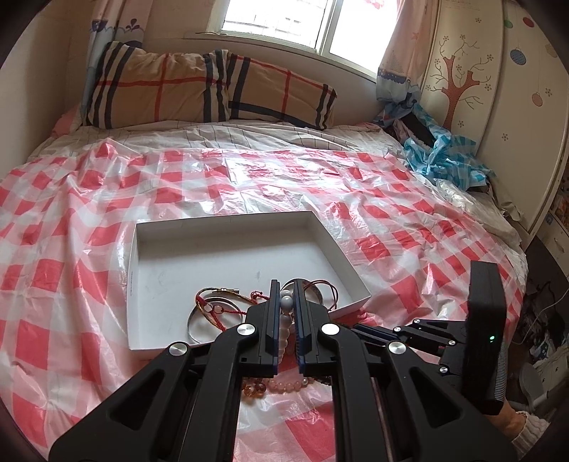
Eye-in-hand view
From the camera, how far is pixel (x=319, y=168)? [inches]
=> 25.4 in
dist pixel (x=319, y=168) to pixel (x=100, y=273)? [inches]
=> 24.1 in
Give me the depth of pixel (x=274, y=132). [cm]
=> 79.9 cm
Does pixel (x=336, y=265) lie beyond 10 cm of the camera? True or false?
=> true
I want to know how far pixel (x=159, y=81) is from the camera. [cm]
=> 60.6 cm
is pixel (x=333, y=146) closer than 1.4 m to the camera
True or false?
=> true
